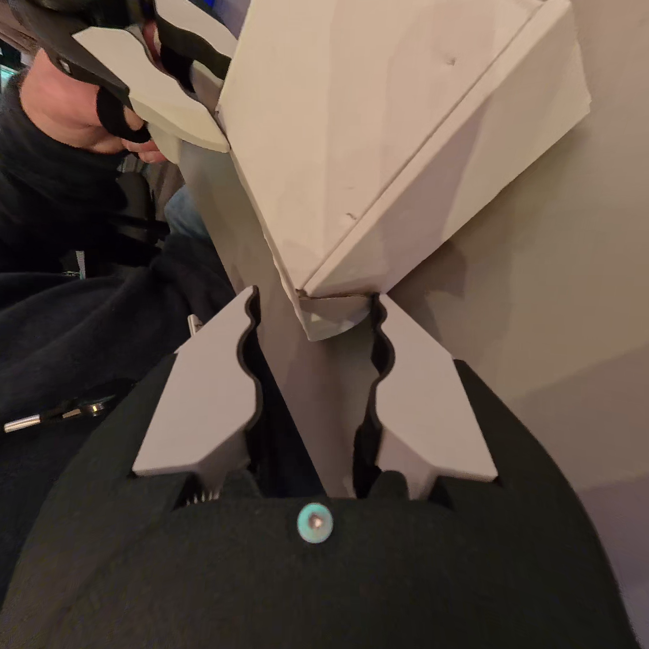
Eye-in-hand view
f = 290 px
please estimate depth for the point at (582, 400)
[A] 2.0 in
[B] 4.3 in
B
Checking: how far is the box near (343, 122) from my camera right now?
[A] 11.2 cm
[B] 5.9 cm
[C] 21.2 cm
A
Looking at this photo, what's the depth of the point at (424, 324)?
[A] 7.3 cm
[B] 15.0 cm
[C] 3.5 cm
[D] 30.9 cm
B
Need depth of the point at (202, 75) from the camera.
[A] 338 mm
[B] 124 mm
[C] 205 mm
C
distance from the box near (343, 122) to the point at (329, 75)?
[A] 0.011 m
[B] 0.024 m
B
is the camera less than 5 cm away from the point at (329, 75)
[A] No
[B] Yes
A
